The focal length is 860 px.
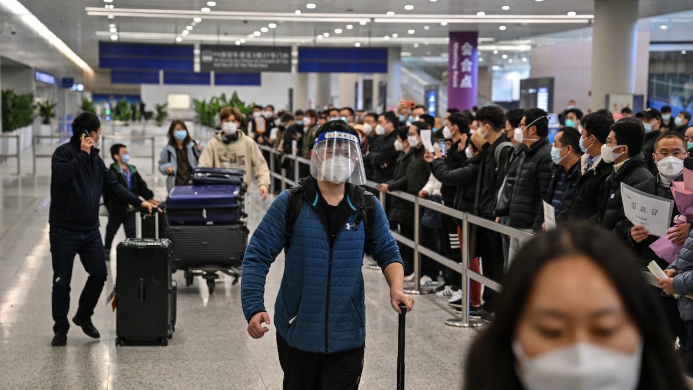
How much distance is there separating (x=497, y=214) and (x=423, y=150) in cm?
204

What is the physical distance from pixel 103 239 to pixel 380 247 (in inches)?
335

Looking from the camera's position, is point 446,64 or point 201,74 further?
point 446,64

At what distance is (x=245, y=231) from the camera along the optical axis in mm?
8172

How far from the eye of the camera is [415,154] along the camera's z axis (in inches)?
348

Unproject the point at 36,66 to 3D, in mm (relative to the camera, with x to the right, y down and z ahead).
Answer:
(-11788, -4869, 32812)

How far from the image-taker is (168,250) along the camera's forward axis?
21.7 ft

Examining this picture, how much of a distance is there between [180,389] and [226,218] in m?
2.87

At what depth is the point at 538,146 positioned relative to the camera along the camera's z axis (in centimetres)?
659

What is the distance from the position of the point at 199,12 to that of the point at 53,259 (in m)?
16.2

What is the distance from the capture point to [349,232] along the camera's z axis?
359cm

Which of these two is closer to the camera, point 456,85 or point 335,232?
point 335,232

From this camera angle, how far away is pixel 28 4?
69.8 ft

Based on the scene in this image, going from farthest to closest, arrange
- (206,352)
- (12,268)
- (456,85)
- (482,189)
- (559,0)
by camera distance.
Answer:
(456,85) → (559,0) → (12,268) → (482,189) → (206,352)

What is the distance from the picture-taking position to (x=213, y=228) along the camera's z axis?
26.6 ft

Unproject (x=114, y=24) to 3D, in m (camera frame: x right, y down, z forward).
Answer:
(-6.70, -4.91, 24.88)

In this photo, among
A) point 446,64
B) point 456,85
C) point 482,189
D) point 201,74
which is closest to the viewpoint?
point 482,189

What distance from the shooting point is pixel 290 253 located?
141 inches

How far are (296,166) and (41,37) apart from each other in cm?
2221

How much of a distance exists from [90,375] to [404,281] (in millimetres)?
4186

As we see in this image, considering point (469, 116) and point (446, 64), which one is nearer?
point (469, 116)

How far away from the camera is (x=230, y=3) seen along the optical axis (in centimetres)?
1964

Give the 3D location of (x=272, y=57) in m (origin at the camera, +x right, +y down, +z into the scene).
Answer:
(-2.32, -4.28, 26.91)
